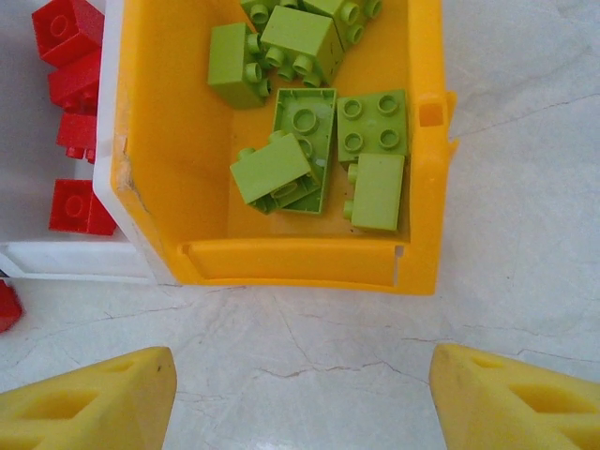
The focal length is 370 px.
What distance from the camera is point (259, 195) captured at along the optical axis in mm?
153

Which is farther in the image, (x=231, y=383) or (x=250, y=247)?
(x=231, y=383)

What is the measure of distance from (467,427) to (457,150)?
0.446ft

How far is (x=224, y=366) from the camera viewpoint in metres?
0.206

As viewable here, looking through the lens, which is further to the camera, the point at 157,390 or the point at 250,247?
the point at 250,247

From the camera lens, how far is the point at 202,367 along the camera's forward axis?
8.26 inches

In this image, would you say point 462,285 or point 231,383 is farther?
point 231,383

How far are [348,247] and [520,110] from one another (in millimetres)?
108

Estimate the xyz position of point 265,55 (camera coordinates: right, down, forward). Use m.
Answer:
(-0.016, -0.089, 0.191)

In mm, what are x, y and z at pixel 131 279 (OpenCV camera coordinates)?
(-86, 28, 192)

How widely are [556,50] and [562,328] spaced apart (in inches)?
4.95

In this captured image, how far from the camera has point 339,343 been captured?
0.612ft

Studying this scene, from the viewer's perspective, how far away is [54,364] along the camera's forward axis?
24.5 cm

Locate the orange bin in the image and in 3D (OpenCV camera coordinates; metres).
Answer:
[281, 262], at (-0.006, 0.016, 0.158)

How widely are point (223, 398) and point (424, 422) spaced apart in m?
0.106

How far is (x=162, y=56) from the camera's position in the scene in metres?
0.154

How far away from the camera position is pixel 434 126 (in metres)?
0.107

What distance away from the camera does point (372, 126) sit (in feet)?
0.552
